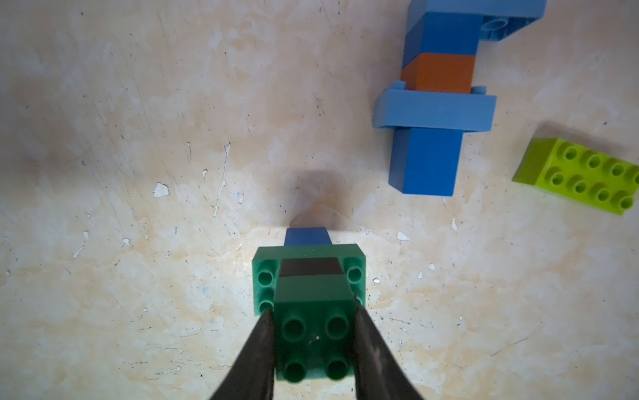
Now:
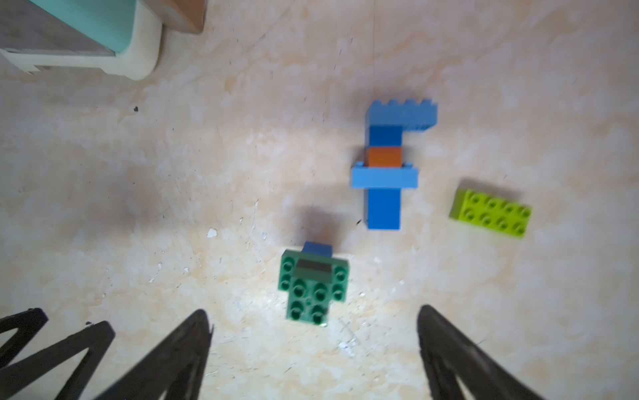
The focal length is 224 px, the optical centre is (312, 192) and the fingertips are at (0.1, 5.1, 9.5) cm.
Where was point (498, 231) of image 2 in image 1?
[585, 202]
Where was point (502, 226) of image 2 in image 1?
[599, 196]
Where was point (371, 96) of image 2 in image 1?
out of view
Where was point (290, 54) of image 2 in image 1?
out of view
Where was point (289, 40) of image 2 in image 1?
out of view
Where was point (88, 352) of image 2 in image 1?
out of view
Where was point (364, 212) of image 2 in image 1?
[393, 167]
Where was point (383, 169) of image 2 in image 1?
[440, 96]
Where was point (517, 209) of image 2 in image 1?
[628, 172]
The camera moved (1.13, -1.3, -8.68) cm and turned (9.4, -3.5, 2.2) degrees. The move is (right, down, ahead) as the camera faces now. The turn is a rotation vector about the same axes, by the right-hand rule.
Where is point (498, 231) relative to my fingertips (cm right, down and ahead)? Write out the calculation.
In image 1: (585, 202)
Lens distortion: small
Corrected for the turn = (585, 202) rotated by (-9.4, 3.5, -2.2) degrees = (628, 230)
Shift in x = 628 − 498 = 130 px
Pixels from centre = 628 − 312 = 316 px
Depth = (focal length × move right − pixels from centre × move ahead) ÷ shift = (224 × 1.13 − 316 × (-8.68)) ÷ 130 = (253.12 − (-2742.88)) ÷ 130 = 2996 ÷ 130 = 23.0 cm
Right of the camera ≈ 19.2 cm
Down from the camera ≈ 3.7 cm
Offset = (right, down, depth) − fingertips = (19.2, 3.7, 23.0) − (0.1, 5.1, 9.5) = (19.1, -1.4, 13.5) cm
Is that point where the fingertips would close? no
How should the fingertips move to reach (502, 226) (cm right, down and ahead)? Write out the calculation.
In image 1: (599, 196)
Lens distortion: small
Corrected for the turn = (599, 196) rotated by (-9.4, 3.5, -2.2) degrees = (643, 223)
Shift in x = 643 − 502 = 141 px
Pixels from centre = 643 − 312 = 331 px
Depth = (focal length × move right − pixels from centre × move ahead) ÷ shift = (224 × 1.13 − 331 × (-8.68)) ÷ 141 = (253.12 − (-2873.08)) ÷ 141 = 3126.2 ÷ 141 = 22.2 cm
Right of the camera ≈ 18.9 cm
Down from the camera ≈ 3.2 cm
Offset = (right, down, depth) − fingertips = (18.9, 3.2, 22.2) − (0.1, 5.1, 9.5) = (18.8, -1.9, 12.7) cm
Is that point where the fingertips would close? no
